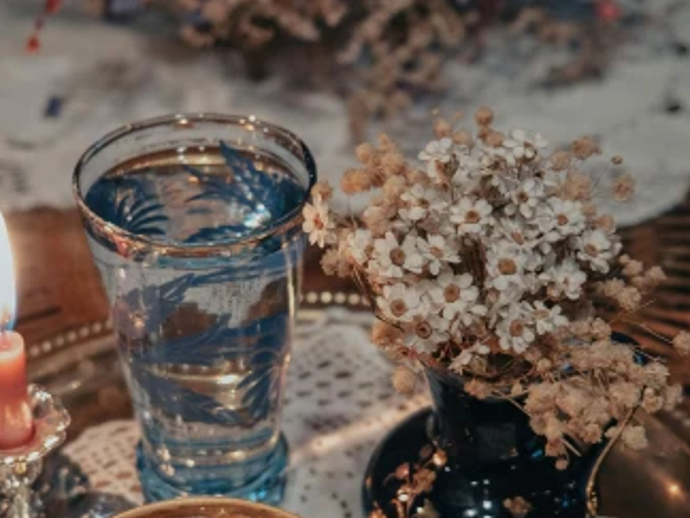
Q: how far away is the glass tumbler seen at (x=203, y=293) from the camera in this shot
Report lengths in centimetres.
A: around 59.0 cm
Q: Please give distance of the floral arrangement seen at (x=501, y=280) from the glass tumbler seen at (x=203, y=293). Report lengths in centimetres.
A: around 9.0 cm
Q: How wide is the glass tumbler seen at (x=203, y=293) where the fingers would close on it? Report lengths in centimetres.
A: around 4.8 cm
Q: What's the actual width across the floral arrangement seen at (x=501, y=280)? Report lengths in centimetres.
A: around 9.1 cm
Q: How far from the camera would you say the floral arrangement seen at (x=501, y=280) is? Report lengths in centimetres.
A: around 53.3 cm
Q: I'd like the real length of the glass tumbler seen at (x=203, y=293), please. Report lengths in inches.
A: around 3.9 in
